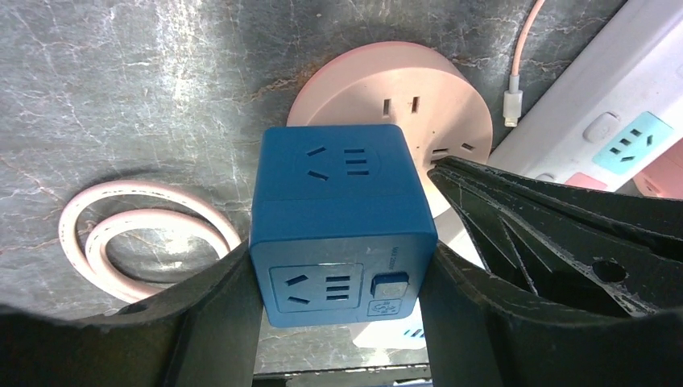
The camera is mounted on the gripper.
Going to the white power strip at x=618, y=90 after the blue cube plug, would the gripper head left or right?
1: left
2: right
2
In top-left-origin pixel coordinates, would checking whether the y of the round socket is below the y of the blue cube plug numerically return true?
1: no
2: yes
2
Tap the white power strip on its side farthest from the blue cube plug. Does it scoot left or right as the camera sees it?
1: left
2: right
1
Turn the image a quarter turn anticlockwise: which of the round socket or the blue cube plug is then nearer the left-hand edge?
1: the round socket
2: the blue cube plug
1
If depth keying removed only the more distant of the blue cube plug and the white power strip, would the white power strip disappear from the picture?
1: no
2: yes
2
